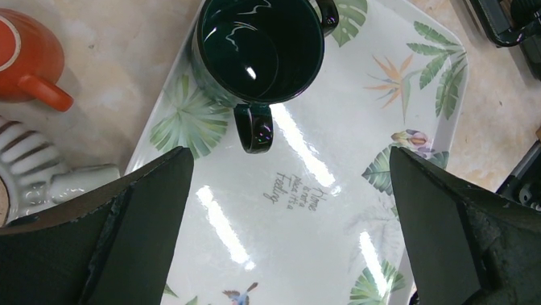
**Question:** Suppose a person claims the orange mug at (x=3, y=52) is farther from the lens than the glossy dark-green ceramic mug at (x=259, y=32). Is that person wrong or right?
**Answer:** Wrong.

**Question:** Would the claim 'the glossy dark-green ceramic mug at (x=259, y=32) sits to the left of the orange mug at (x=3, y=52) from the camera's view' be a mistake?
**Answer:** Yes.

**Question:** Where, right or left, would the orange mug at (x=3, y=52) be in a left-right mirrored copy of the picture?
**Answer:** Right.

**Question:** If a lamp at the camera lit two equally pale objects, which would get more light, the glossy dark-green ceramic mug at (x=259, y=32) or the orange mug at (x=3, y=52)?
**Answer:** The orange mug.

